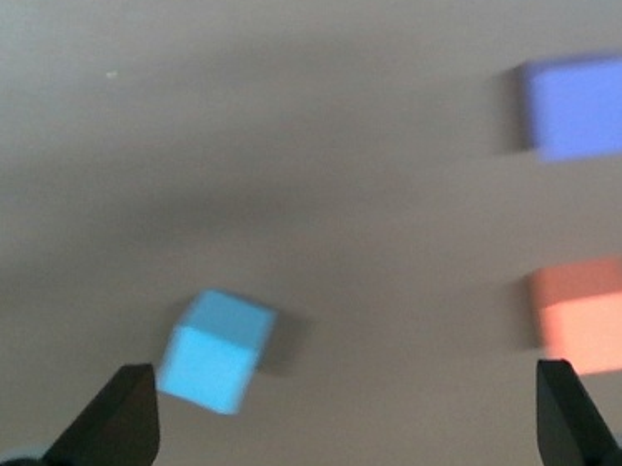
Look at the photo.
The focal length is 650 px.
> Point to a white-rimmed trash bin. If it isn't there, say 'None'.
None
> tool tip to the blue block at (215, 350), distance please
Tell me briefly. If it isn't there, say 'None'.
0.365 m away.
